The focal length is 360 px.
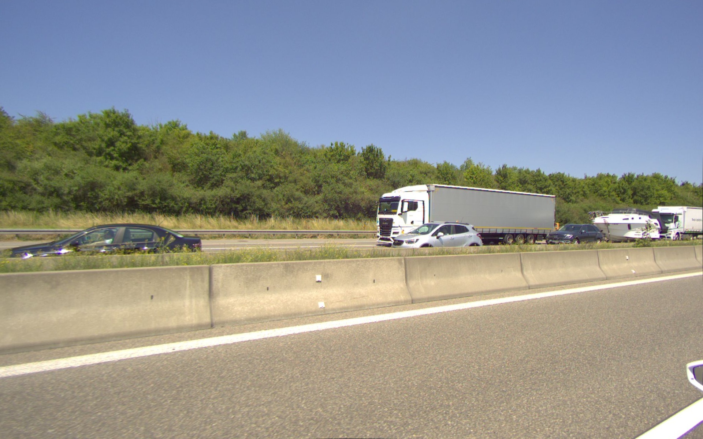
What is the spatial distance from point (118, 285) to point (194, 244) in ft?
10.9

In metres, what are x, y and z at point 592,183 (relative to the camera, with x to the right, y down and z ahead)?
(50.55, -7.85, 76.53)

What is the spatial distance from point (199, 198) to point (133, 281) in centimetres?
3164

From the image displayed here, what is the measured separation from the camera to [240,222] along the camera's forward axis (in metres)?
31.9

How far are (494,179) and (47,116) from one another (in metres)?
64.2

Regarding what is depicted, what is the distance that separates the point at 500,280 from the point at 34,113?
1981 inches

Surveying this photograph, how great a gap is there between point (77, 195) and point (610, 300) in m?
36.6

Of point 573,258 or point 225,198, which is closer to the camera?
point 573,258

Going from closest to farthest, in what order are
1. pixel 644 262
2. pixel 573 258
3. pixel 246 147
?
pixel 573 258 → pixel 644 262 → pixel 246 147

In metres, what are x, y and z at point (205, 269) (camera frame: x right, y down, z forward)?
(-2.10, 0.64, 5.11)

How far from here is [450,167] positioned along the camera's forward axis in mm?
55947

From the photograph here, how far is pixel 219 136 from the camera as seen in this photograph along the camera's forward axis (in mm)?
46007

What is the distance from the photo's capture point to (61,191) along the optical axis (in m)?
29.2

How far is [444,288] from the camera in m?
7.18

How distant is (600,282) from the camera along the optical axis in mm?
9141

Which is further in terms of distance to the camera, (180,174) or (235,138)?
(235,138)

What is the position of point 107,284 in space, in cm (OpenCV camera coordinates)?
(-308, 74, 449)

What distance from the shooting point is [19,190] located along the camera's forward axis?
2799 centimetres

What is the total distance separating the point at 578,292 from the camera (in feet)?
25.8

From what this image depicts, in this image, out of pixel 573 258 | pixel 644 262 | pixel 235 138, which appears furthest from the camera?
pixel 235 138

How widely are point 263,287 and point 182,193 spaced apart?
31438mm

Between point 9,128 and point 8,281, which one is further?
point 9,128

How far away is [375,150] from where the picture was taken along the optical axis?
166ft
